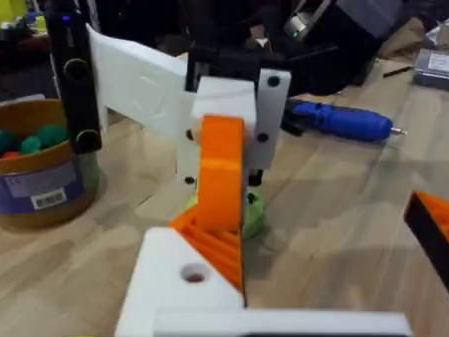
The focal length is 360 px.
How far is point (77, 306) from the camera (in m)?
0.330
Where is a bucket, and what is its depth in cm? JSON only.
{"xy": [36, 188], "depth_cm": 37.0}
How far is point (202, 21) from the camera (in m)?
0.281
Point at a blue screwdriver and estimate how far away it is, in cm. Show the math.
Position in the image: (354, 124)
Edges: (343, 137), (348, 107)
Size in the image = sqrt((348 - 343)^2 + (137 - 107)^2) = 30 px
Real size: about 4.7 cm
Depth = focal length * real size / size in the image = 360 * 4.7 / 30 = 56.4 cm
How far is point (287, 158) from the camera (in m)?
0.535
